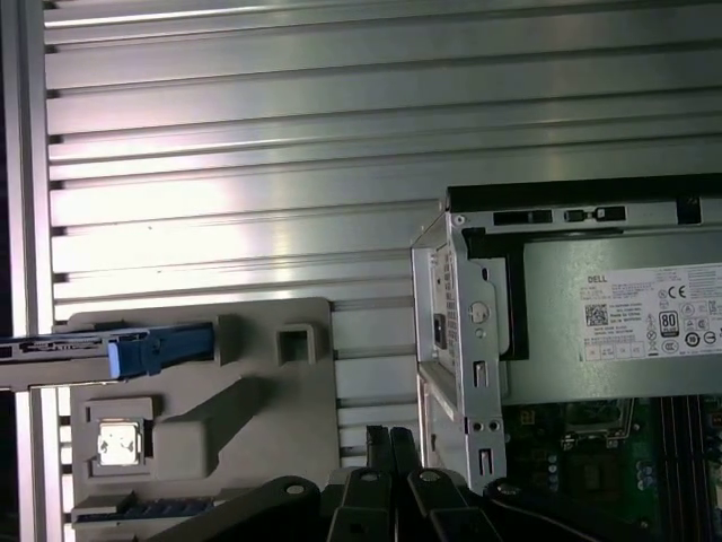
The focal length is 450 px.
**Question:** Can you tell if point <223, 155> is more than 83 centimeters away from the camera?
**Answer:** No

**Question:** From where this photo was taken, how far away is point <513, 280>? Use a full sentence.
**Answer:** Point <513, 280> has a depth from the camera of 19.9 centimeters.

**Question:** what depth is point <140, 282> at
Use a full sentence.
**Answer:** In camera coordinates, point <140, 282> has a depth of 37.3 centimeters.

